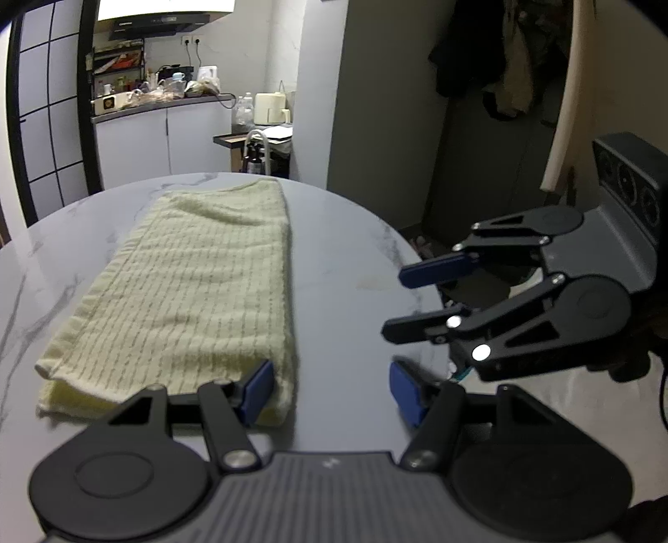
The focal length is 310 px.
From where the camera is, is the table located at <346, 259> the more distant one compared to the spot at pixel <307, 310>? yes
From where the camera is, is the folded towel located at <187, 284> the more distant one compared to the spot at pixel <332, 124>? no
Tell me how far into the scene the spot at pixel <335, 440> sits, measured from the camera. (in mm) 141 millimeters
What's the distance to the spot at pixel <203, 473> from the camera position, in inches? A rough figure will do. 2 inches
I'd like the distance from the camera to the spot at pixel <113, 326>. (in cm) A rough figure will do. 18 centimeters
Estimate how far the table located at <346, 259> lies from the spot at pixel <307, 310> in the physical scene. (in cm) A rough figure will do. 8 centimeters
